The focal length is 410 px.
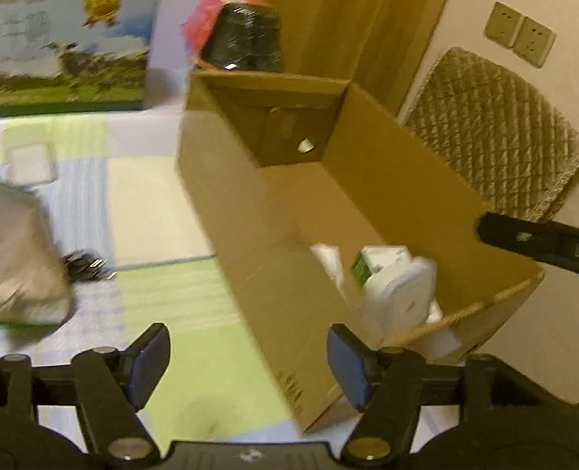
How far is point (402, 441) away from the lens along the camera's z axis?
0.064 meters

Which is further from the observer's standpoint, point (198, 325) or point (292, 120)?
point (292, 120)

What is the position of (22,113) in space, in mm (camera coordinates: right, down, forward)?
(-357, -166, 451)

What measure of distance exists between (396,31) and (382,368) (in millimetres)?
921

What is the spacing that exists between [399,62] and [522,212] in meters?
0.473

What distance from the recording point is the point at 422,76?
94.4 cm

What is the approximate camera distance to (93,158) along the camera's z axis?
0.440 meters

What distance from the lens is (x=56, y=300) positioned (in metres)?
0.274

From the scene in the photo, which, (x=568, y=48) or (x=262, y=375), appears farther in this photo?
(x=568, y=48)

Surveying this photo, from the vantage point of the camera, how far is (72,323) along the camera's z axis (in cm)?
28.9

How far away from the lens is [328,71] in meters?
0.843

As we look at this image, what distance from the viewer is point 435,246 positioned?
416 mm

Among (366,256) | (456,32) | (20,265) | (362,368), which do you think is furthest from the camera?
(456,32)

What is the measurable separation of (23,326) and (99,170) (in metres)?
0.218

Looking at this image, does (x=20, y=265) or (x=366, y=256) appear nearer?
(x=20, y=265)

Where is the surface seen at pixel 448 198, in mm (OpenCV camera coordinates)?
(161, -37, 392)

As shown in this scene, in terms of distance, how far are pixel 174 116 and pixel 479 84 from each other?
623 millimetres

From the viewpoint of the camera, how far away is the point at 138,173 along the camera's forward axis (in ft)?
1.463

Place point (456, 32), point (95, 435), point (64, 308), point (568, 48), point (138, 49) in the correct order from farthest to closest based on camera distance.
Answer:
point (456, 32) > point (568, 48) > point (138, 49) > point (64, 308) > point (95, 435)

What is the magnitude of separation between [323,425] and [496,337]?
0.741 m

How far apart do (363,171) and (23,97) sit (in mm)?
457

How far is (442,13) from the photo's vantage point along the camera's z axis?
0.851 m

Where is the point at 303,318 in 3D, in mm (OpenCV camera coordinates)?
(9, 53, 257)
